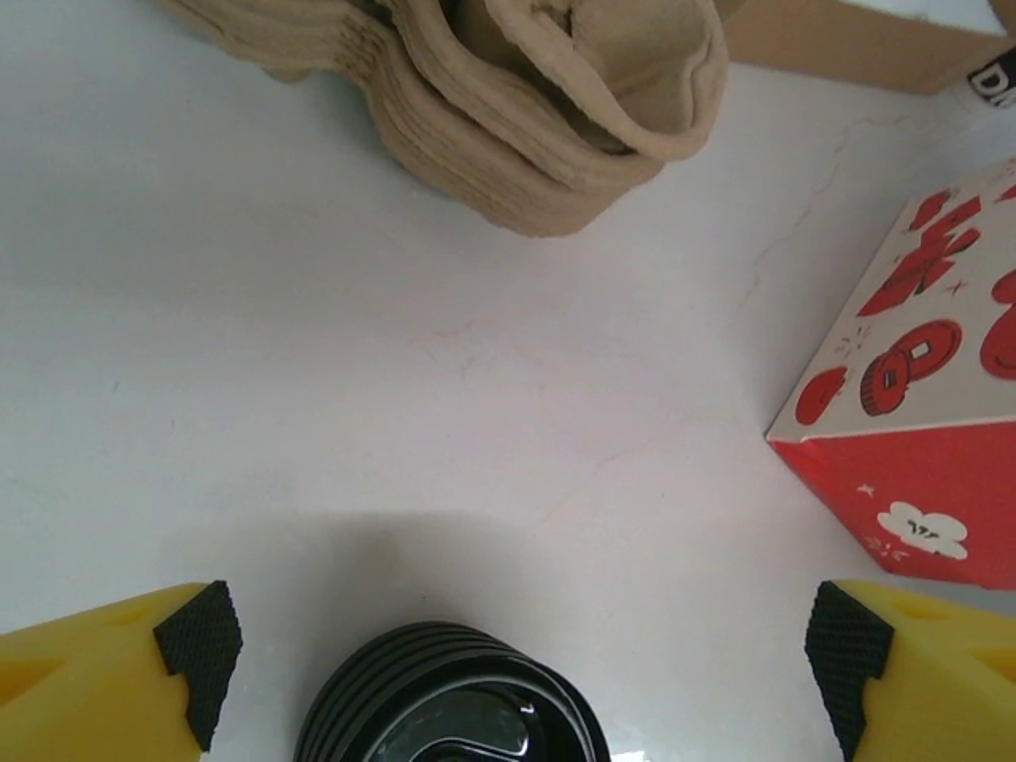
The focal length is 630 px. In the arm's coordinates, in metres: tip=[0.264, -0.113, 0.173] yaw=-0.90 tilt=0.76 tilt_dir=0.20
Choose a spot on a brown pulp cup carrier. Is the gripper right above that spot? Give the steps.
Brown pulp cup carrier: pixel (531, 110)
Where the gripper would land: (353, 555)
Offset right in the picture ≈ 0.032 m
Offset up in the picture ≈ 0.133 m
Picture right, in the arm's axes = (cos(yaw), sin(yaw)) = (cos(-0.90), sin(-0.90)) = (0.622, -0.783)
Picture up, in the arm's axes = (-sin(yaw), cos(yaw)) = (0.783, 0.622)
Move = offset right × picture right + offset up × picture up = 0.032 × (0.622, -0.783) + 0.133 × (0.783, 0.622) = (0.124, 0.058) m
New position = tip + move = (0.264, -0.113) + (0.124, 0.058) = (0.388, -0.055) m
Length of the move = √(0.124² + 0.058²) = 0.137 m
Lined up (within 0.02 m)? 0.137 ≥ 0.02, so no
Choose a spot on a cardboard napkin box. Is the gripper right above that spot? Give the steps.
Cardboard napkin box: pixel (897, 421)
Where the gripper would land: (353, 555)
Offset right in the picture ≈ 0.204 m
Offset up in the picture ≈ 0.049 m
Picture right, in the arm's axes = (cos(yaw), sin(yaw)) = (cos(-0.90), sin(-0.90)) = (0.622, -0.783)
Picture up, in the arm's axes = (-sin(yaw), cos(yaw)) = (0.783, 0.622)
Move = offset right × picture right + offset up × picture up = 0.204 × (0.622, -0.783) + 0.049 × (0.783, 0.622) = (0.165, -0.129) m
New position = tip + move = (0.264, -0.113) + (0.165, -0.129) = (0.429, -0.242) m
Length of the move = √(0.165² + (-0.129)²) = 0.209 m
Lined up (within 0.02 m)? 0.209 ≥ 0.02, so no
